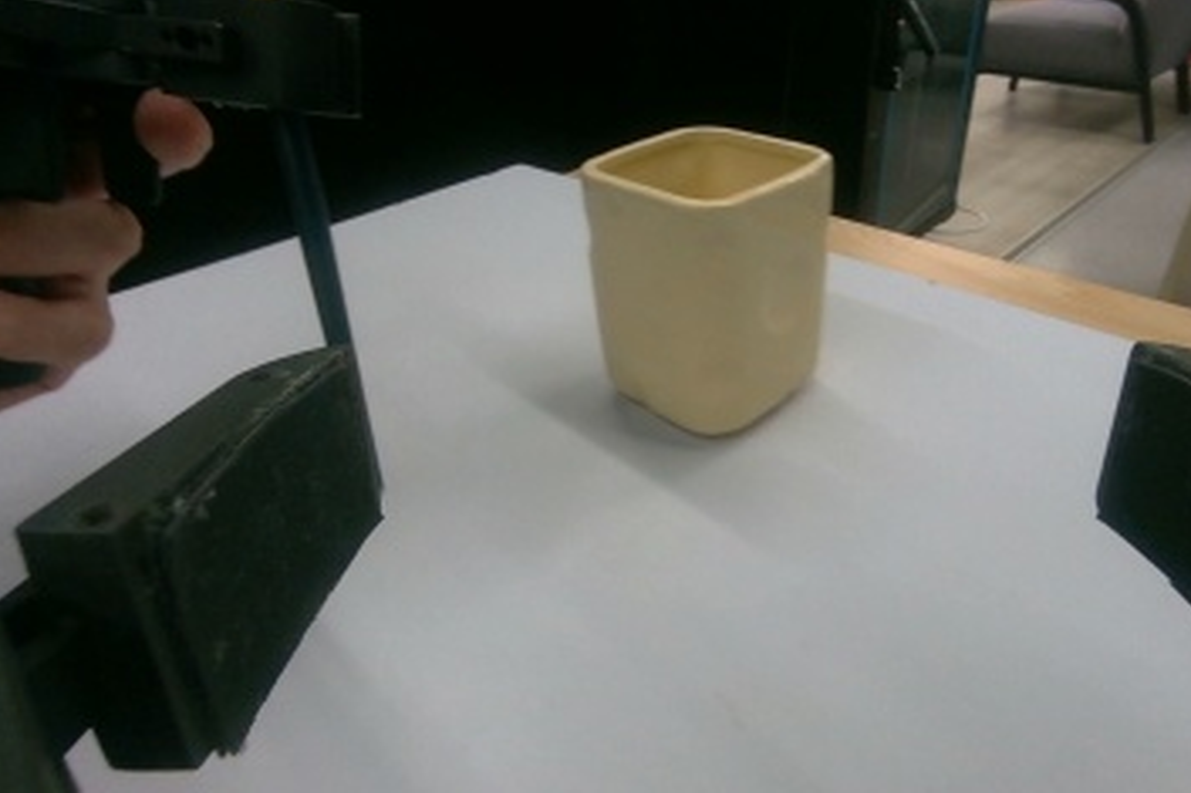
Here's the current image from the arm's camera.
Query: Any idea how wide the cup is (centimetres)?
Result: 9.7 cm.
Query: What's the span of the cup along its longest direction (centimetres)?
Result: 14.1 cm.
